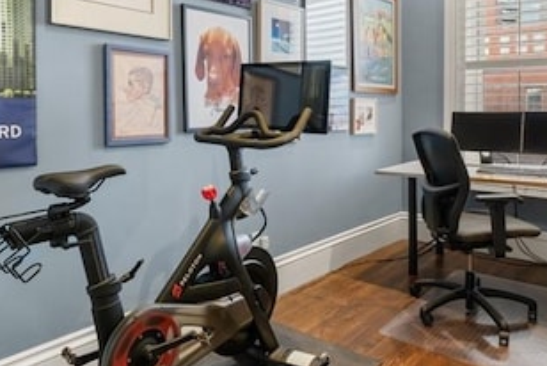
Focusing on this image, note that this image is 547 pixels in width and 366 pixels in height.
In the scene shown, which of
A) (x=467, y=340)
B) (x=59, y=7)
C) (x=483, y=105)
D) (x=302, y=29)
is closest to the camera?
(x=59, y=7)

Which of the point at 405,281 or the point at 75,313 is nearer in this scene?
the point at 75,313

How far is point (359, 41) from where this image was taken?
3.45 meters

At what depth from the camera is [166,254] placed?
2.37 meters

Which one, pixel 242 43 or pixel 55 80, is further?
pixel 242 43

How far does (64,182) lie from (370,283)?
7.46 ft

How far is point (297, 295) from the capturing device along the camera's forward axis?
300cm

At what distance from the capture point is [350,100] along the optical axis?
3.45 meters

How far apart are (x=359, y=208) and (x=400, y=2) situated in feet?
5.93

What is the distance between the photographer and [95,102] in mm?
2032

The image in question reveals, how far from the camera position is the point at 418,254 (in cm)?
362

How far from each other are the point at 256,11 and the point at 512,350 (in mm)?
2185

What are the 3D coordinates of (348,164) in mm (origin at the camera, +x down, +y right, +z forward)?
(-154, 565, 3476)

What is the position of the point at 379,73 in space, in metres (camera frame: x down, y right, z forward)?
(-0.88, 0.85, 3.67)

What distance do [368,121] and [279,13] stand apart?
48.0 inches

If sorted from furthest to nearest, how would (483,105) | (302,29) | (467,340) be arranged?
(483,105), (302,29), (467,340)

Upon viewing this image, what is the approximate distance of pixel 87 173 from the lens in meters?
1.44

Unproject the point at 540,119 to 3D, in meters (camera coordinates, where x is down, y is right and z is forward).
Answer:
(-0.43, 1.78, 3.03)

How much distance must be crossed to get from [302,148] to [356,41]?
100 centimetres

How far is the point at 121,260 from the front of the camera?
7.19 ft

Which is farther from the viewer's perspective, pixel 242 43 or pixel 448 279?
pixel 448 279

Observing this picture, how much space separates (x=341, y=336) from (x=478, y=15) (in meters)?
2.63

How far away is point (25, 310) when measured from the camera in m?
1.94
